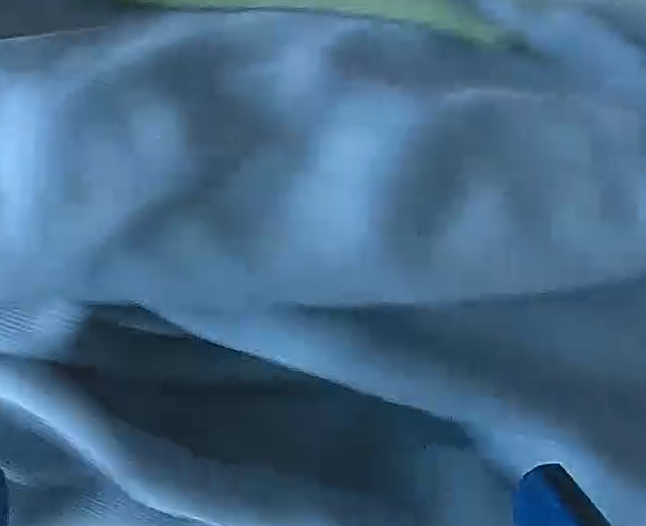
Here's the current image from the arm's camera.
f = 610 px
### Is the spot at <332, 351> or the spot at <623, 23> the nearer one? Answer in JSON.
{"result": "spot at <332, 351>"}

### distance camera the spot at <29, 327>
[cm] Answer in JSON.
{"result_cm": 12}

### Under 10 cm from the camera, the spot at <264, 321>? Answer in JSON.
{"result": false}

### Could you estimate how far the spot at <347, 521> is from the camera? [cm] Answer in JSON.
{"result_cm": 13}

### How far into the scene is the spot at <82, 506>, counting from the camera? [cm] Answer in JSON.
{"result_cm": 13}

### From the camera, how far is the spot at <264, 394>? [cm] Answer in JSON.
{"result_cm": 14}

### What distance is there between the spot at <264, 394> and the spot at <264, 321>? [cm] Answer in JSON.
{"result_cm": 2}

